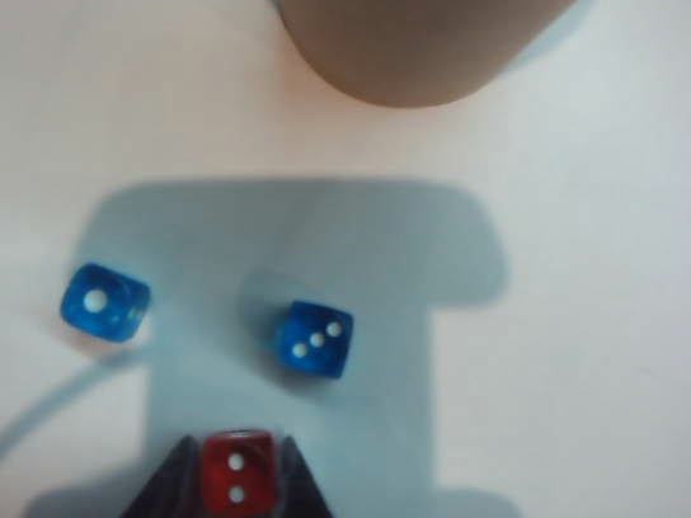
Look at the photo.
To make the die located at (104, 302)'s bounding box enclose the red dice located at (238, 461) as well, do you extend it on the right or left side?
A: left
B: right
B
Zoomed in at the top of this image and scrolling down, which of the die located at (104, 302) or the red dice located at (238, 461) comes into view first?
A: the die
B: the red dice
A
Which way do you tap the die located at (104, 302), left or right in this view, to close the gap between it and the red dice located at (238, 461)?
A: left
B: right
B
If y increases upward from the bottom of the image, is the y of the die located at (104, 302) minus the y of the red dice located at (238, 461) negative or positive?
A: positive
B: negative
A
